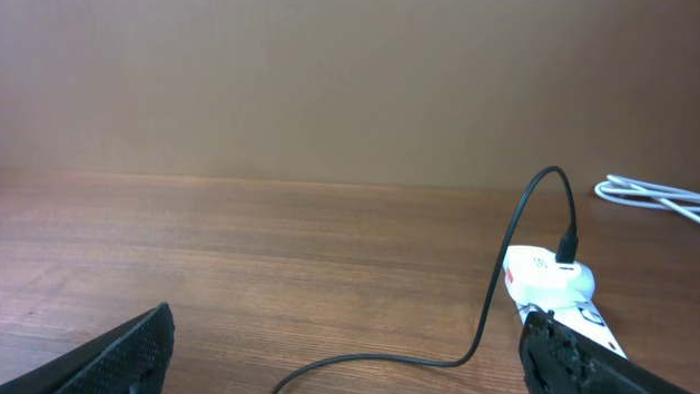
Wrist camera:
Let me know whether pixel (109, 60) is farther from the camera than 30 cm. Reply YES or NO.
YES
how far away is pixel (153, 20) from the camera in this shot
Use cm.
Its depth is about 57.5 cm.
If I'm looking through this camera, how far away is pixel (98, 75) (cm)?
I'd say 62.9 cm.
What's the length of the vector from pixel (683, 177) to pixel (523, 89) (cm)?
Estimated: 29.7 cm.
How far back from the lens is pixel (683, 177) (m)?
The depth is 0.569 m.
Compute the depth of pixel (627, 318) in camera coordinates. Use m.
Approximately 0.349 m.
